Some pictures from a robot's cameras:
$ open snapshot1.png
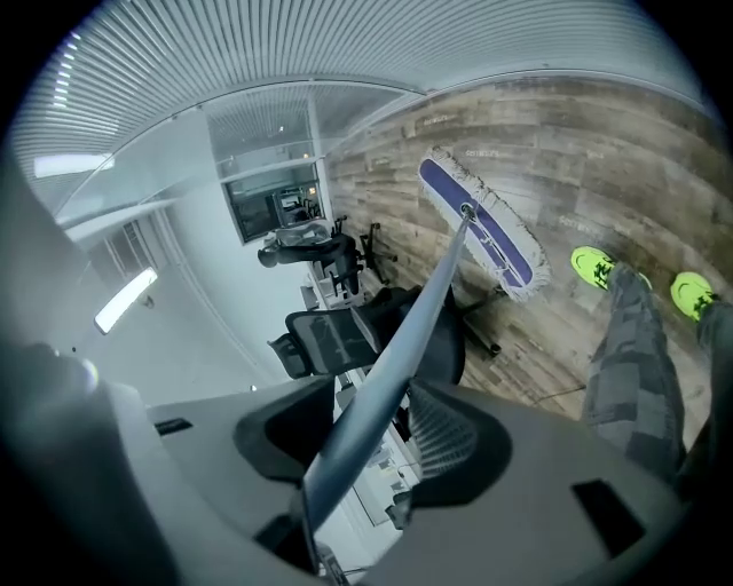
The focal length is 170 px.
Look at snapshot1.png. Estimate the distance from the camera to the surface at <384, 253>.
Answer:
202 cm.
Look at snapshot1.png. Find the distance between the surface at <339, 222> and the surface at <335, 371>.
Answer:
262 cm.
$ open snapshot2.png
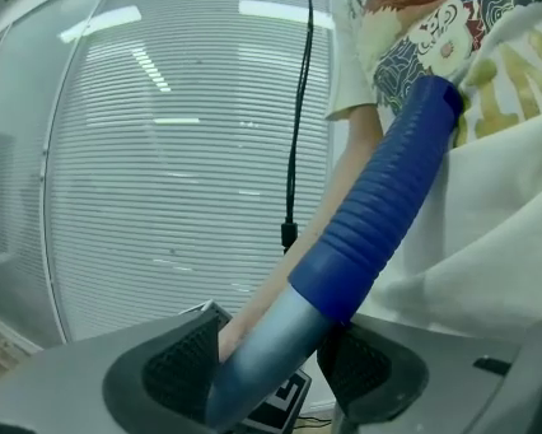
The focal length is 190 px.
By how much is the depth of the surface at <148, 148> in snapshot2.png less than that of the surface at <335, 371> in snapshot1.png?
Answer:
51 cm.
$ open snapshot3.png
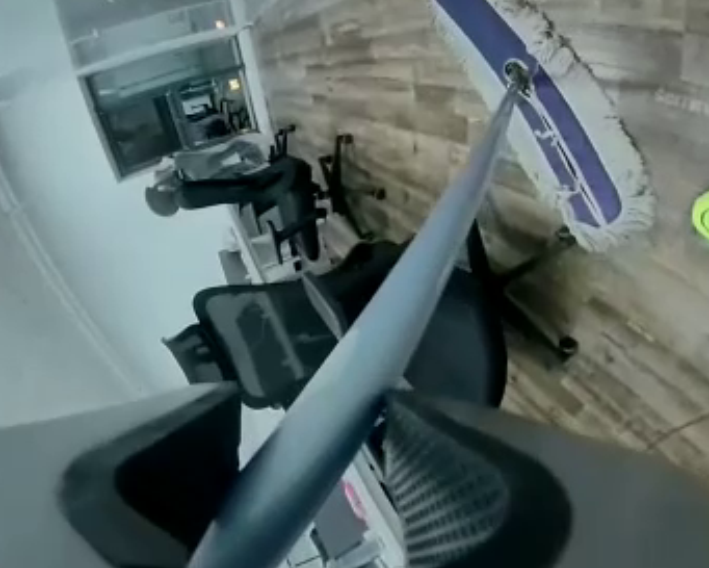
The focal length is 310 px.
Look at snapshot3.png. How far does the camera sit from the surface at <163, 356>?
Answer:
418 cm.
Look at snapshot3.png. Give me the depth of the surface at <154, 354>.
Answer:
409 cm.
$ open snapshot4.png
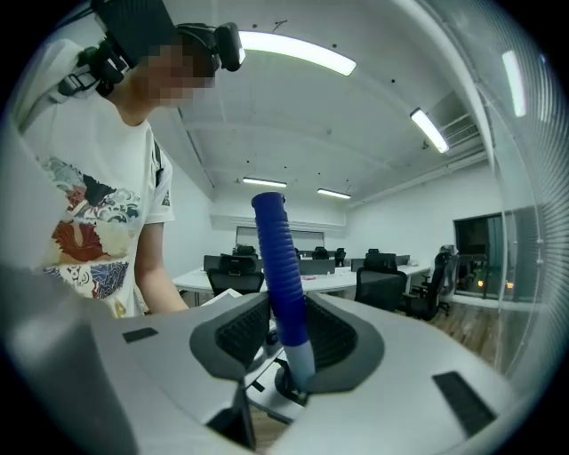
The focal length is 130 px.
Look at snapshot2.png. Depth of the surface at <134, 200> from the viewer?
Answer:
63 cm.
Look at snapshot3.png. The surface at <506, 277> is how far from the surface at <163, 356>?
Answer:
471 cm.
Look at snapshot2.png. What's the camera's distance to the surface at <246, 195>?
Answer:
68 cm.
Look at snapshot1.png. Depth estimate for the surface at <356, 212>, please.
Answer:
230 cm.
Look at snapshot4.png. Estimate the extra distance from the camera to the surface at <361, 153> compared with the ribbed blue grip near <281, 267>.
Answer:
289 cm.
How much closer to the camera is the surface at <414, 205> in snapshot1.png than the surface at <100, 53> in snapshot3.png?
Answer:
52 cm.
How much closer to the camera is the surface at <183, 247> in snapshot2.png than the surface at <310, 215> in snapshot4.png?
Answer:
462 cm.
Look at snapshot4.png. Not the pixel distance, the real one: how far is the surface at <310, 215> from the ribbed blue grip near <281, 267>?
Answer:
530 cm.
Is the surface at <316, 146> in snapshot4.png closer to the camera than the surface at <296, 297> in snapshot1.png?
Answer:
Yes.
